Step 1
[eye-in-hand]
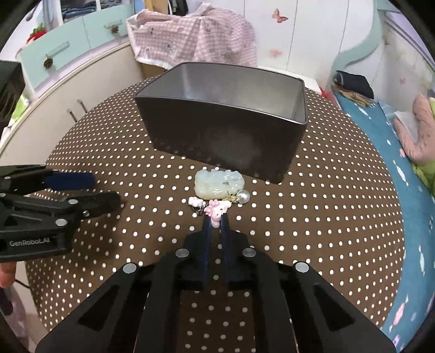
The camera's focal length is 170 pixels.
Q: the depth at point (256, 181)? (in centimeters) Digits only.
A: 15.2
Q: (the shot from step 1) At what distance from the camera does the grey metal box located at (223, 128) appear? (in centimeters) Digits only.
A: 12.0
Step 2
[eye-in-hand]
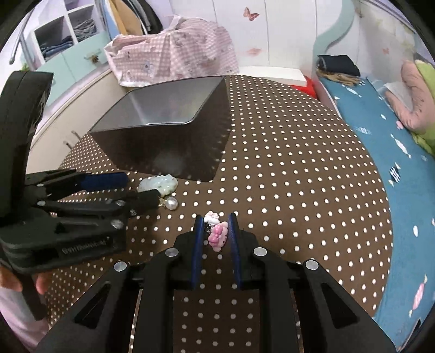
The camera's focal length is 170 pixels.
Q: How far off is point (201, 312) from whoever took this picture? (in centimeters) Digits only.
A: 9.6
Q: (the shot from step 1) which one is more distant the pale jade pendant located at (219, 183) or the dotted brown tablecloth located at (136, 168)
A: dotted brown tablecloth
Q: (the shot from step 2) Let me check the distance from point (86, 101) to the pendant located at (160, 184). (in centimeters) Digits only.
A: 90.1
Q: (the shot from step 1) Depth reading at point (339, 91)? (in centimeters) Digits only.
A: 85.3
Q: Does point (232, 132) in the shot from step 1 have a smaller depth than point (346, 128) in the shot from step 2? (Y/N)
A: Y
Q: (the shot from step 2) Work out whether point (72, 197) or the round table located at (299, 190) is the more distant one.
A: point (72, 197)
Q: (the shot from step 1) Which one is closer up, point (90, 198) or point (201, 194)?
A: point (90, 198)
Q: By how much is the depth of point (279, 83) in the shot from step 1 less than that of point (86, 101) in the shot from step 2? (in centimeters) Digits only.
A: 48.5
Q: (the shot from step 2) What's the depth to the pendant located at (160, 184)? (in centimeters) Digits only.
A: 16.2
